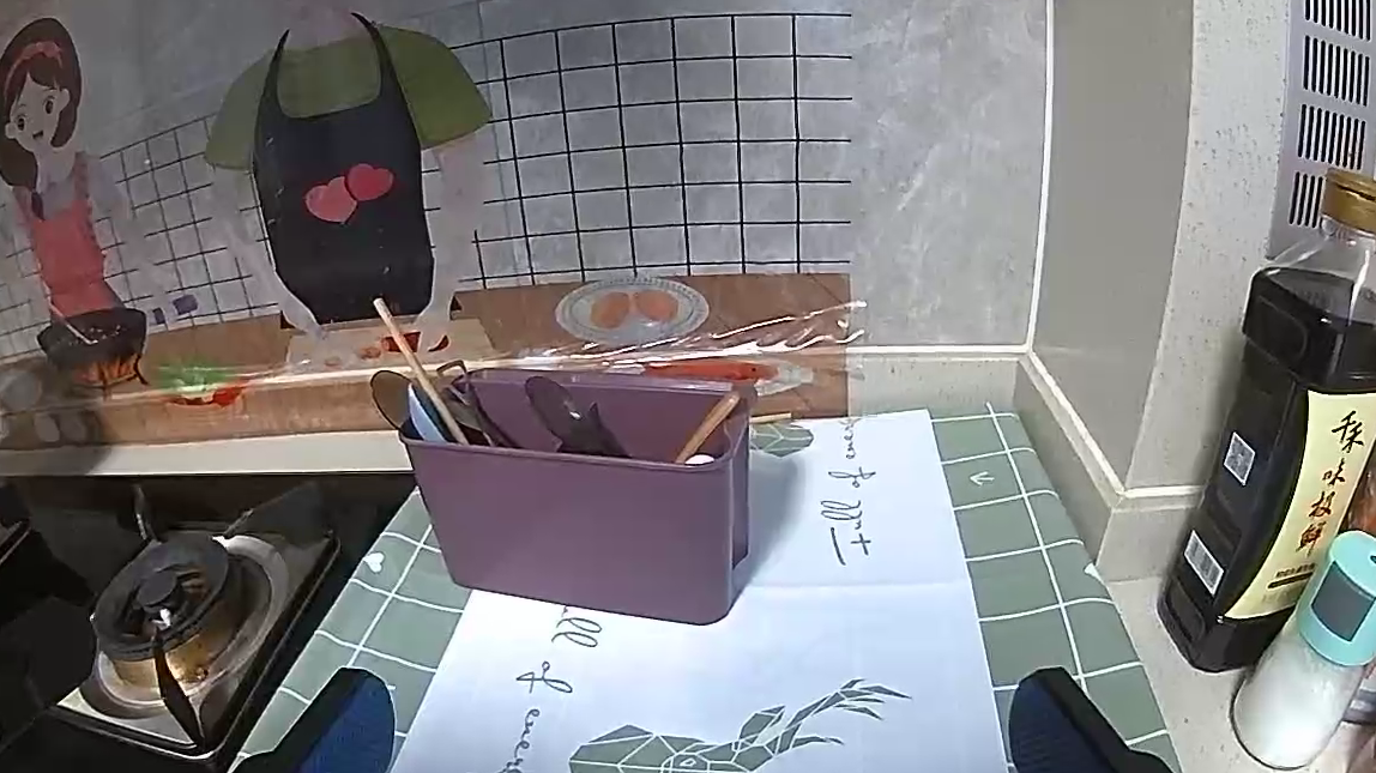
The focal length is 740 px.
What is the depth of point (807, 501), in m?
0.493
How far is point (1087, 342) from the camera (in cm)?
43.6
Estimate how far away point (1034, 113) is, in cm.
44.9
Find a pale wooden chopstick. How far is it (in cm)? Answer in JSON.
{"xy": [728, 404], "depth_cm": 38.5}
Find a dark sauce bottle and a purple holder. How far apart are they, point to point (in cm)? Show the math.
Dark sauce bottle: at (1327, 322), depth ≈ 22.1 cm
Purple holder: at (647, 539), depth ≈ 38.0 cm
Difference in the image plane ≈ 30.5 cm
Depth difference = 38.0 - 22.1 = 15.9 cm
Distance = sqrt(difference in the image plane^2 + depth difference^2) = sqrt(30.5^2 + 15.9^2) = 34.4 cm
